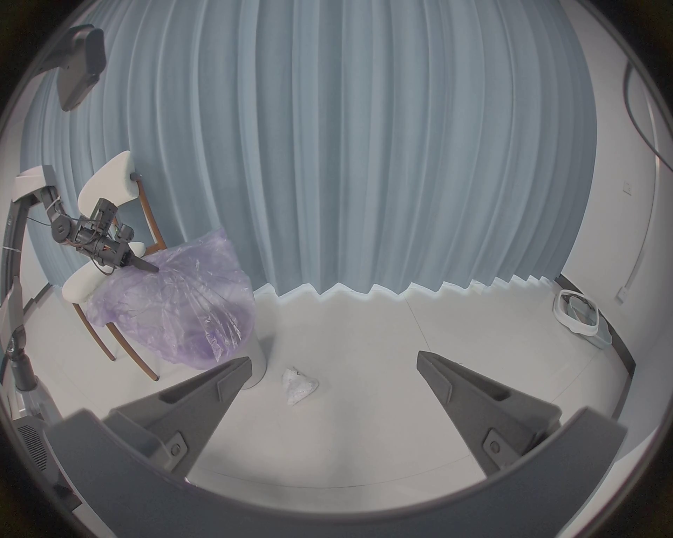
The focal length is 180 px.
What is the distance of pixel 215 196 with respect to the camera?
557mm

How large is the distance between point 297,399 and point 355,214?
26.14 inches

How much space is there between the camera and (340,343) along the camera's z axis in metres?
0.65

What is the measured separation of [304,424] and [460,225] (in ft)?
2.98

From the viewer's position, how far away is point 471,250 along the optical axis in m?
0.72

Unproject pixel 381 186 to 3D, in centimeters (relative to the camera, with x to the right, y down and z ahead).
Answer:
(16.1, -29.0, 58.8)

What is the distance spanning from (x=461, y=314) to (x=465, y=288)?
0.661 feet

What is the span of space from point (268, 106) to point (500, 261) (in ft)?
3.90

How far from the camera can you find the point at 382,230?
2.319 feet

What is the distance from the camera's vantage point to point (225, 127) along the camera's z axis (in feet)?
1.55

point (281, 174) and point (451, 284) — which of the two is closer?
point (281, 174)

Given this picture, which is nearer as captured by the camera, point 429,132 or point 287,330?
point 429,132

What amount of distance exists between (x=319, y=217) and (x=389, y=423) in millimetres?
701

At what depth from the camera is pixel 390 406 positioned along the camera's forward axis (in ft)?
1.48

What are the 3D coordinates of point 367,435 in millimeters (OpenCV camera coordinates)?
(89, 458, 388)

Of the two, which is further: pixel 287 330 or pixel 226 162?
pixel 287 330

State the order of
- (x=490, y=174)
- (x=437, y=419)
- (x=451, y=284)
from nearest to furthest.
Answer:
(x=437, y=419) → (x=490, y=174) → (x=451, y=284)

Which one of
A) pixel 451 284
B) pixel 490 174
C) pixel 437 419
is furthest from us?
pixel 451 284

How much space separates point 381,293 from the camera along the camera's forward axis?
863 millimetres

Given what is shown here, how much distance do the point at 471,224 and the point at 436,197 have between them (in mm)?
219

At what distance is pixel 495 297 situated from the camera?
0.76 metres

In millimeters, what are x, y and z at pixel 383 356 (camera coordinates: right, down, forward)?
(170, 310, 597)

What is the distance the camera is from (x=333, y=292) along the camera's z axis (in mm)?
887
